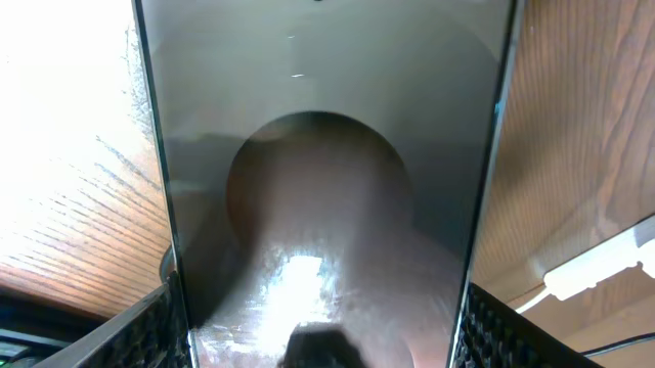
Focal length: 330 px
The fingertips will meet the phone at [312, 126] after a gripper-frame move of 0 cm to the left, 5 cm up and 0 cm forward.
